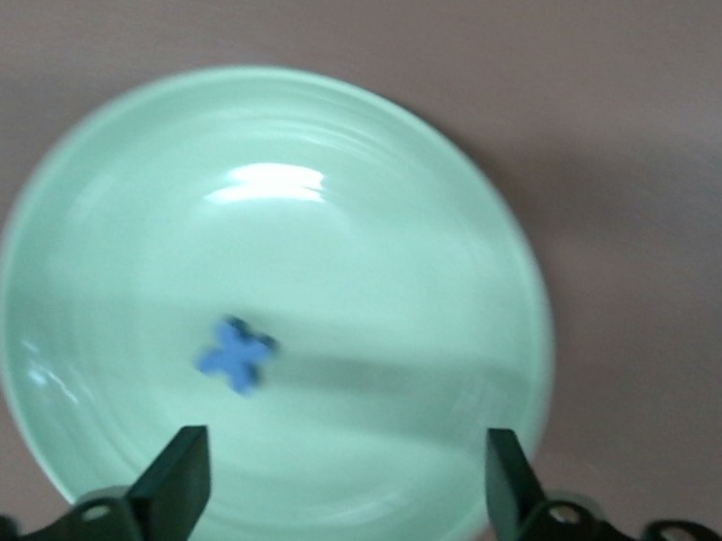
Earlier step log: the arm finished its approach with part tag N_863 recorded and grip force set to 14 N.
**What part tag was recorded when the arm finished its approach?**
N_863

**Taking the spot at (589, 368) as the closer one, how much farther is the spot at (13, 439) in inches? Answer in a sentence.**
My estimate is 1.4 inches.

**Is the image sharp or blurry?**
The image looks somewhat blurry.

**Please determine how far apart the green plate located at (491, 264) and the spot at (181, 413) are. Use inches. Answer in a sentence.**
I'd say 5.5 inches.

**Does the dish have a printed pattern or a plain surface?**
A plain, glossy surface

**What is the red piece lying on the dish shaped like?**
It's blue, not red, and shaped like a cross

